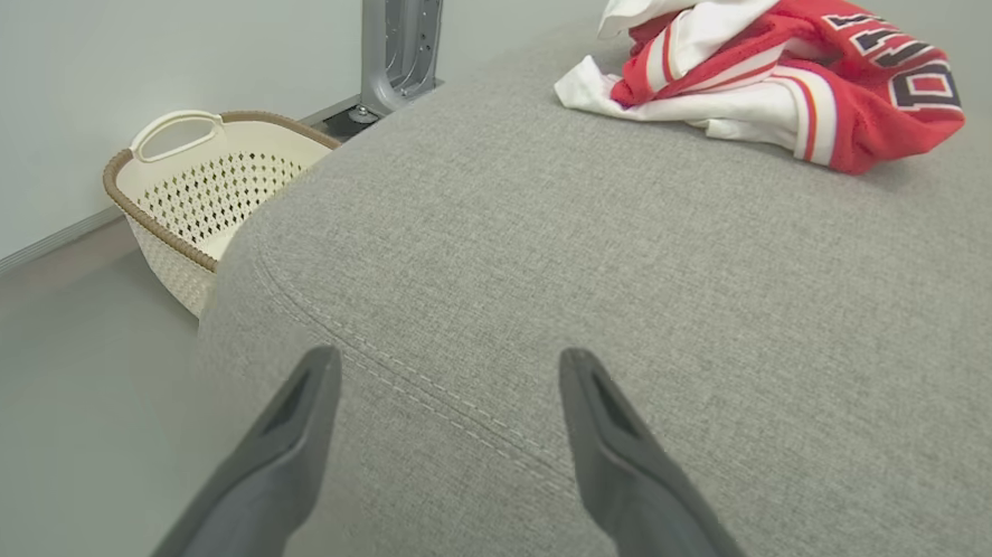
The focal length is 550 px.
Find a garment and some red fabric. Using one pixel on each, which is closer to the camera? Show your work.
Garment: at (767, 64), depth ≈ 27.7 cm
Red fabric: at (896, 109), depth ≈ 25.1 cm
Depths: 25.1 < 27.7
Closer to the camera: red fabric
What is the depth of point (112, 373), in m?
0.537
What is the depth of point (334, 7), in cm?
75.2
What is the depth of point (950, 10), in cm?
57.3
